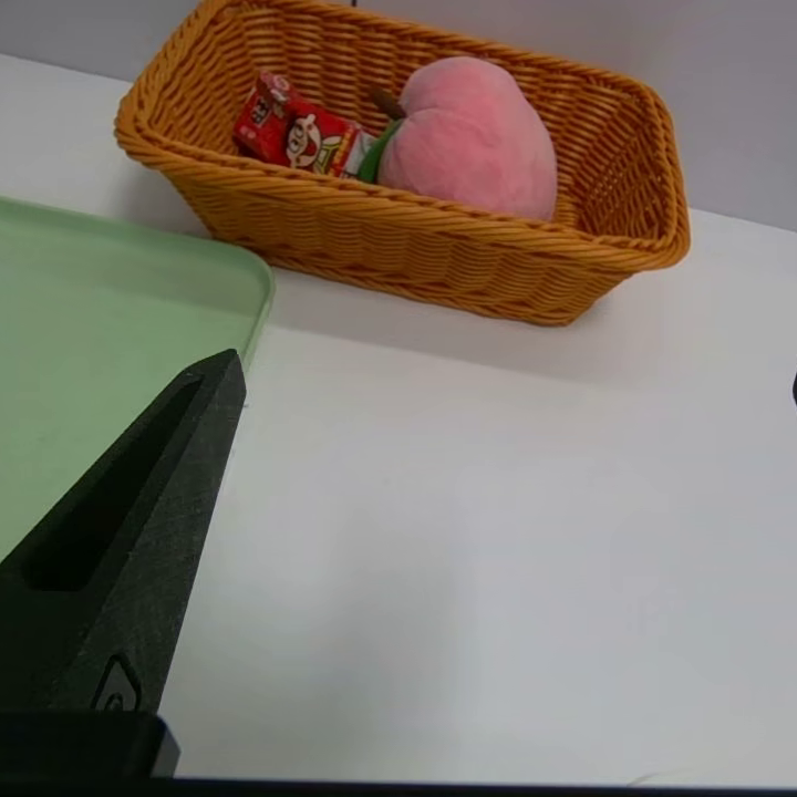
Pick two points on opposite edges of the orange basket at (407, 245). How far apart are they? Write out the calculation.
Physical span ~ 28.9 cm
Edges: (130, 91), (688, 229)
Span in the image = sqrt((688 - 130)**2 + (229 - 91)**2) = 575 px
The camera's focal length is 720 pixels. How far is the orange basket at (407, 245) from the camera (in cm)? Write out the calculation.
Depth = focal length * physical span / span in the image = 720 * 28.9 / 575 = 36.2 cm
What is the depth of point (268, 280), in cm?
39.8
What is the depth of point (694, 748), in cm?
29.2
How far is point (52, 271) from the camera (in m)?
0.383
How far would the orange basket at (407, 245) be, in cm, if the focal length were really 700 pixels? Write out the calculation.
Depth = focal length * physical span / span in the image = 700 * 28.9 / 575 = 35.2 cm
